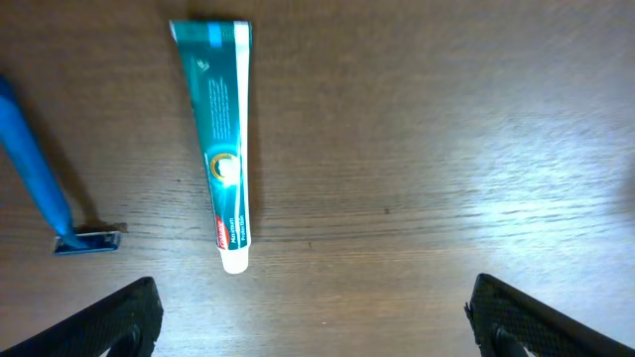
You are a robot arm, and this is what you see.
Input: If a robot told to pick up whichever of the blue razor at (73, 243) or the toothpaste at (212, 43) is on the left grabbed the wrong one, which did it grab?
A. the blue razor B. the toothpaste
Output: B
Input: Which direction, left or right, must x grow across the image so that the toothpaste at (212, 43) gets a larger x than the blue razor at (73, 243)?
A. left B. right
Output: B
